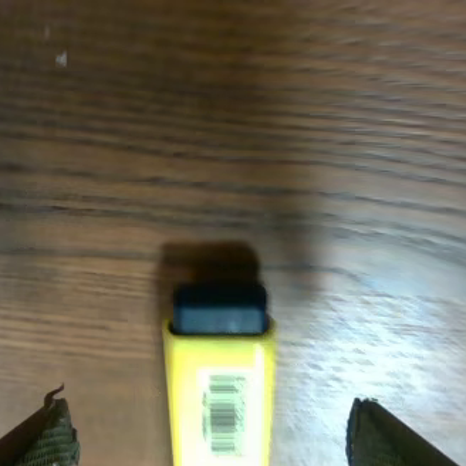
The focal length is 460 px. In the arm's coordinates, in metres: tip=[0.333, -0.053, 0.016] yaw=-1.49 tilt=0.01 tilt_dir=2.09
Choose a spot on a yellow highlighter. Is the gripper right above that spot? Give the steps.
Yellow highlighter: at (216, 331)
Where the gripper would land: (214, 390)
Offset right in the picture: about 0.001 m
Offset up in the picture: about 0.013 m
Picture right, in the arm's axes = (cos(yaw), sin(yaw)) = (cos(-1.49), sin(-1.49)) = (0.081, -0.997)
Picture up, in the arm's axes = (-sin(yaw), cos(yaw)) = (0.997, 0.081)
Move = offset right * picture right + offset up * picture up = 0.001 * (0.081, -0.997) + 0.013 * (0.997, 0.081) = (0.013, 0.000) m
Goal = tip + move = (0.333, -0.053) + (0.013, 0.000) = (0.346, -0.053) m
Distance to move = sqrt(0.013^2 + 0.000^2) = 0.013 m
Lined up (within 0.02 m)? 0.013 < 0.02, so yes
